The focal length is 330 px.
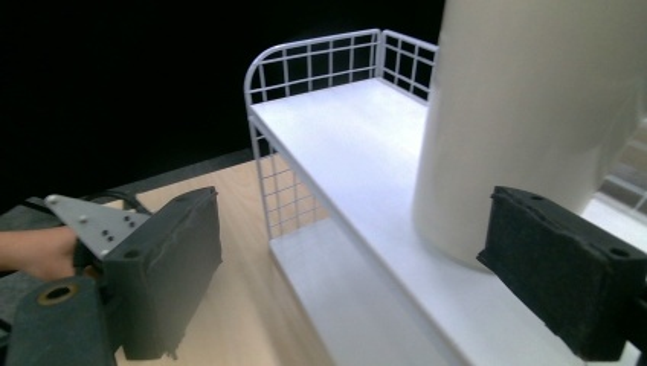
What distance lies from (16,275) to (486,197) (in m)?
1.68

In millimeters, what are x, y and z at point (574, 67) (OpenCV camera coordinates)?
(84, -39, 109)

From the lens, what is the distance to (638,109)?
121 mm

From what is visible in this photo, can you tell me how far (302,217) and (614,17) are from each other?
0.42 metres

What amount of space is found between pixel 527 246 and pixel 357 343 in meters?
0.28

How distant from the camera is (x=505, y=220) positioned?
0.284 ft

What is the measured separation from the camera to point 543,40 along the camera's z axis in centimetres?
10.9

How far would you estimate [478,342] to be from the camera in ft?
0.44

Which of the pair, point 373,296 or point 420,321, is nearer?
point 420,321

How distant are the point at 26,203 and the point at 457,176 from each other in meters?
1.67

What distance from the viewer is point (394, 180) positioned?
0.22m

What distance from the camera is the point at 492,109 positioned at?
0.416ft

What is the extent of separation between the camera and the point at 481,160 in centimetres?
13.7

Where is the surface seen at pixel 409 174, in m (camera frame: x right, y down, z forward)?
(0.060, -0.006, 0.227)

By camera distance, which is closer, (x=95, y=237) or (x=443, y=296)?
(x=443, y=296)

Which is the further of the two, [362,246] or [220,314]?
[220,314]

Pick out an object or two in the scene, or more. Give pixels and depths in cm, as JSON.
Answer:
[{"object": "tumbler", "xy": [525, 115], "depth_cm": 12.1}]

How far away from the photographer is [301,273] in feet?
1.29
